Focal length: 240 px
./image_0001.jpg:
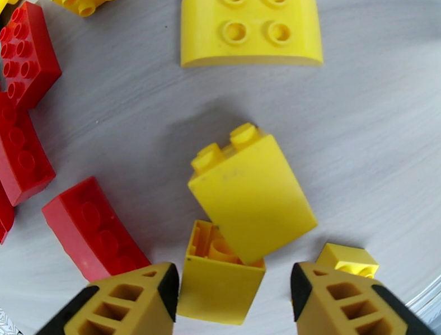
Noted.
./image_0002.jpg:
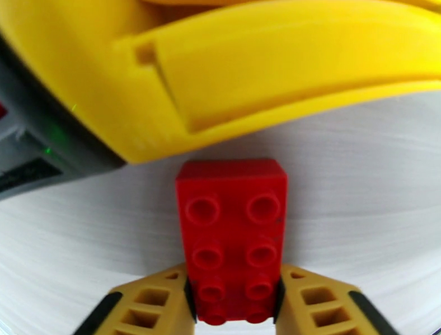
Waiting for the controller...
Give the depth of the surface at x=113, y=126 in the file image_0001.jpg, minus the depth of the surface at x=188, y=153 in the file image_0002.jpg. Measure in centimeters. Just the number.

2.3

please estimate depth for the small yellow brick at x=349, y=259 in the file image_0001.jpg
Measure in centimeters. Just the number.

10.0

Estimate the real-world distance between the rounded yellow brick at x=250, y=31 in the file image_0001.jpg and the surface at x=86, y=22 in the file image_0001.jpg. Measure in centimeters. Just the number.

9.1

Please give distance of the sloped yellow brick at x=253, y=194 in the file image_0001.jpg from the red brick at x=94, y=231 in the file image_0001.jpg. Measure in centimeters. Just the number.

7.3

